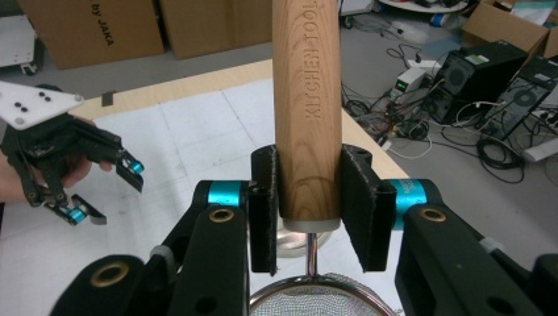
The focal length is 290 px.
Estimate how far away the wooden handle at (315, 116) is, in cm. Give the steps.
Real size: about 2.4 cm
Edge pixels: (275, 116), (340, 116)
Apparent size = 340 - 275 = 65 px
Depth = focal length * real size / apparent size = 290 * 2.4 / 65 = 10.7 cm
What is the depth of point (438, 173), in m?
1.31
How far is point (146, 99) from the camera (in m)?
0.61
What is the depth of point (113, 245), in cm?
37.7
